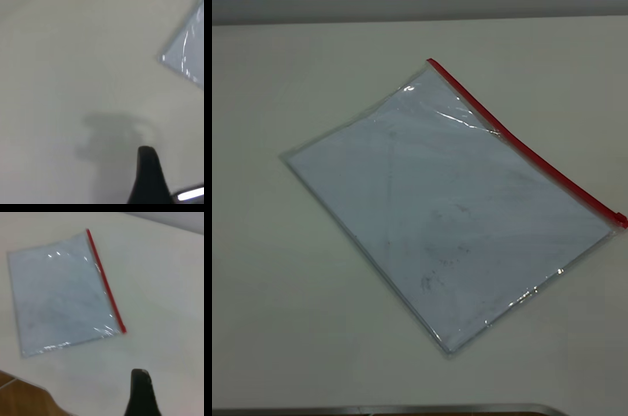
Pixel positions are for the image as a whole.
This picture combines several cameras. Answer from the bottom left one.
Prompt: Please tell me the depth of the bag at pixel x=61, y=293 as seen from the camera.
A: 365 millimeters
B: 648 millimeters
Response: B

Prompt: Give me the direct distance from pixel x=136, y=227 to the bag at pixel x=61, y=293.
A: 198 millimeters
B: 325 millimeters
Response: B

Prompt: the camera and pixel x=136, y=227 more than 520 millimeters apart?
A: No
B: Yes
Response: B

Prompt: Please report the distance between the lens and pixel x=200, y=235.
A: 779 millimeters
B: 1178 millimeters
C: 515 millimeters
D: 1781 millimeters
Response: A

Prompt: Which is nearest the camera out of pixel x=76, y=239 and pixel x=104, y=395?
A: pixel x=76, y=239
B: pixel x=104, y=395
Response: B

Prompt: Depth to pixel x=69, y=408, please.
A: 730 millimeters
B: 503 millimeters
C: 1058 millimeters
D: 1535 millimeters
Response: B

